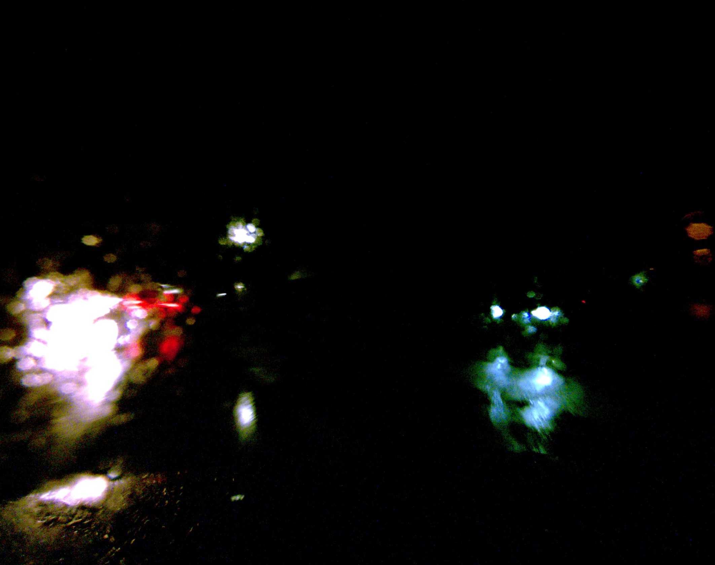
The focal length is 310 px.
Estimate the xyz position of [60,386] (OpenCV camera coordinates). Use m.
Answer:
(-5.46, 1.96, 6.15)

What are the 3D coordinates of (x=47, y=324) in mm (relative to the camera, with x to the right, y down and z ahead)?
(-16998, 2440, 18609)

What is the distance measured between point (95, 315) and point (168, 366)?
1530 centimetres

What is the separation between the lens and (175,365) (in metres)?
7.59

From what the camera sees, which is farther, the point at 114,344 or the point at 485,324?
the point at 485,324

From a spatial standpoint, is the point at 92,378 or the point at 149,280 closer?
the point at 92,378

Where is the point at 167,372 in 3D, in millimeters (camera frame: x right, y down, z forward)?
(-4150, 2008, 7131)

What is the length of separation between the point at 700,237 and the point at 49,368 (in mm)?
53156

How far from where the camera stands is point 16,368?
7.70m

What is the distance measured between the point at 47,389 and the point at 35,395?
372 mm

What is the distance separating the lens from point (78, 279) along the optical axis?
2709 inches

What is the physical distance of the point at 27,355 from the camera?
9.49 m

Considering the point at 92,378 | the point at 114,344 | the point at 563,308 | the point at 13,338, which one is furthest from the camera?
the point at 13,338

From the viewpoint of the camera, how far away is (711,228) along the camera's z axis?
31224 mm

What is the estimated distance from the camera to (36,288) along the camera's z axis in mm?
48601

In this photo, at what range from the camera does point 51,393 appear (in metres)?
5.68

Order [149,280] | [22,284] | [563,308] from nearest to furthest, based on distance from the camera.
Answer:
1. [563,308]
2. [149,280]
3. [22,284]

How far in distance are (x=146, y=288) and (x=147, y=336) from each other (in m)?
25.6

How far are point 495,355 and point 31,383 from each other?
10080 mm

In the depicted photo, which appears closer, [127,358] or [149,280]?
[127,358]

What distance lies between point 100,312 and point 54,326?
2.05m

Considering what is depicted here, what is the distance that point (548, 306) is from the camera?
9674 millimetres

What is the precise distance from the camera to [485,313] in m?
19.1
